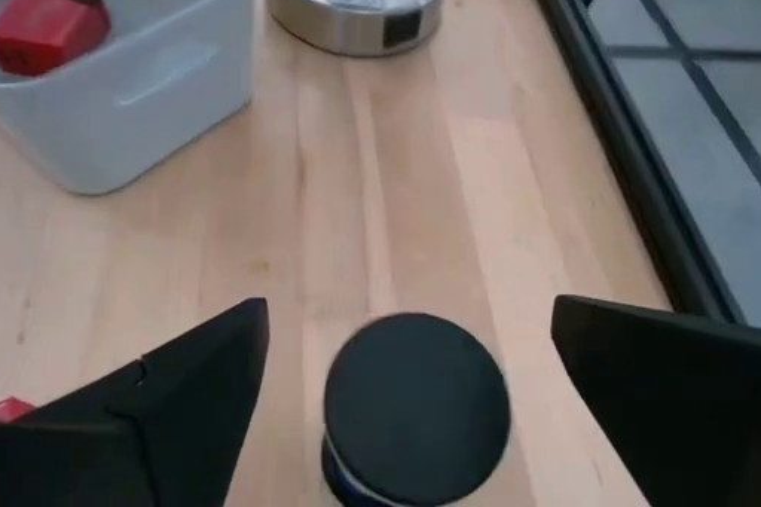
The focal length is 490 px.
[INFO] closest to claw, the red block at (40, 30) or the blue-sand hourglass at (416, 408): the blue-sand hourglass
